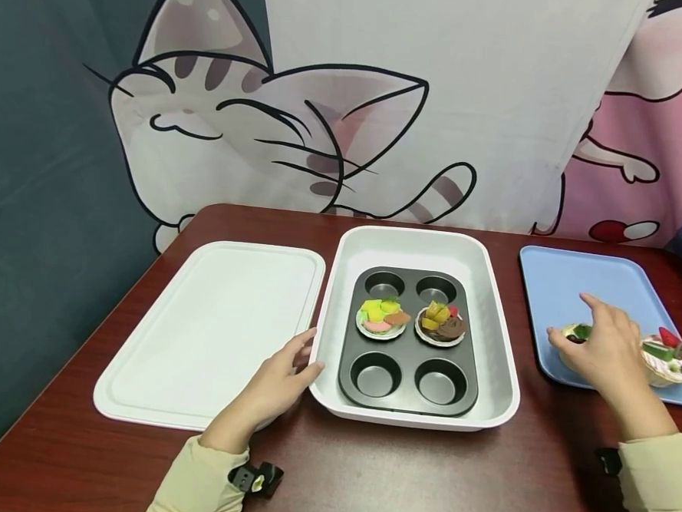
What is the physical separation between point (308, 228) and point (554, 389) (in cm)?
53.6

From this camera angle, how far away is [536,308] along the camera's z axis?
1.827 feet

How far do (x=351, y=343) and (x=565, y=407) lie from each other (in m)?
0.297

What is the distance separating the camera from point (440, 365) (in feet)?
1.556

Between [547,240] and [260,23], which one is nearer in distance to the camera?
[260,23]

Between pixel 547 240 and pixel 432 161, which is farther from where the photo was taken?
pixel 547 240

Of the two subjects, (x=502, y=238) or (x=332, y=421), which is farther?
(x=502, y=238)

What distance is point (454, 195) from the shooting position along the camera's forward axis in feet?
2.264

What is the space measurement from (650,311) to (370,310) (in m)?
0.459

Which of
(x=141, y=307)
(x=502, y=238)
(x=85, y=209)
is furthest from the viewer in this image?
(x=502, y=238)

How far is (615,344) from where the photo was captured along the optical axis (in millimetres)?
356

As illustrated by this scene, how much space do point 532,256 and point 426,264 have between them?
0.681 ft

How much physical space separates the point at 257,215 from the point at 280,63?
0.340m

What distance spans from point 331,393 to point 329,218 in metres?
0.443

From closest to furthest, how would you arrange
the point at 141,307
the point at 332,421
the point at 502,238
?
the point at 332,421 < the point at 141,307 < the point at 502,238

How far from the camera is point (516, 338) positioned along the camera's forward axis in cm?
52.5

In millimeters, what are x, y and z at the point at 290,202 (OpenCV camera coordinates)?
(-109, -128, 778)

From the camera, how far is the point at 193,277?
1.940ft

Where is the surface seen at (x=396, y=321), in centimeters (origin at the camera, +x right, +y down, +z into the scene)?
(7.8, 10.1, 49.7)

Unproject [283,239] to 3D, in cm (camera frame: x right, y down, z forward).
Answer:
(-11.6, -3.9, 73.7)

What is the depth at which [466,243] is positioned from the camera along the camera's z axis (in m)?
0.630

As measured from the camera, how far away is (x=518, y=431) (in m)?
0.432

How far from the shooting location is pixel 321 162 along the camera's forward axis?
2.265 ft
